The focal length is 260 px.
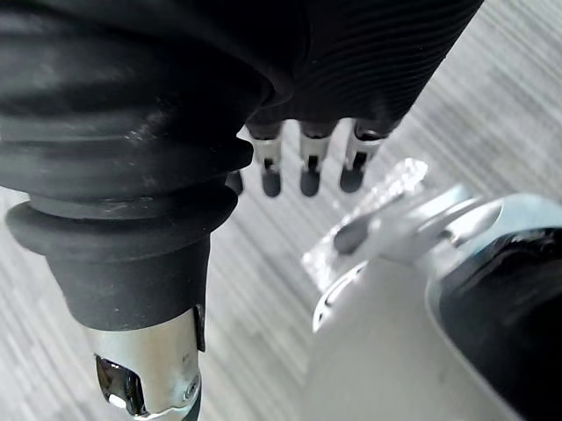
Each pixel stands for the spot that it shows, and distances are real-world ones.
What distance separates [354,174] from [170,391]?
13.1 centimetres

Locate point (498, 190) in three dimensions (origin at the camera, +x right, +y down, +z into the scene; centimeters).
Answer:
(43.1, -6.0, 50.4)

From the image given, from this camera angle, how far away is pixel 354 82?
86 millimetres

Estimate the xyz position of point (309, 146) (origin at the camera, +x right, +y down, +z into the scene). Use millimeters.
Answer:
(21, -45, 157)

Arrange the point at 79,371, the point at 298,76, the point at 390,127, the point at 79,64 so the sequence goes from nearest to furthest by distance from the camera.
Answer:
the point at 79,64
the point at 298,76
the point at 390,127
the point at 79,371

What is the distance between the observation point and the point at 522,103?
1.618 ft

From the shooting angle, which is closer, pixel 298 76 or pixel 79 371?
pixel 298 76

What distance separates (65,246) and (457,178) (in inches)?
24.43

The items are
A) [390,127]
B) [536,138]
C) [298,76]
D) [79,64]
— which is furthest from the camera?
[536,138]

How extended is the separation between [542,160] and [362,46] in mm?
643

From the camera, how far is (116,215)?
6.4cm

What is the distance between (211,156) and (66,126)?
0.03 metres

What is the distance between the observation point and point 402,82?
90 mm

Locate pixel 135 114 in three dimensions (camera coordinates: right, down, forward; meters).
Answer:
(-0.026, -0.021, 0.050)

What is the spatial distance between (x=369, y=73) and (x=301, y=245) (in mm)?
516

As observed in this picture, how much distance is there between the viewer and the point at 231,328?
62.7 centimetres

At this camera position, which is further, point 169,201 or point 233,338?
point 233,338

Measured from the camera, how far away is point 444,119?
0.52 m

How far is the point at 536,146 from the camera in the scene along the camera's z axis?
0.49 metres

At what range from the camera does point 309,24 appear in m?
0.07

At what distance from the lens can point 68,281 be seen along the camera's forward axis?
0.07 meters

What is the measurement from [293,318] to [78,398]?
718mm

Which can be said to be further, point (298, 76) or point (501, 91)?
point (501, 91)
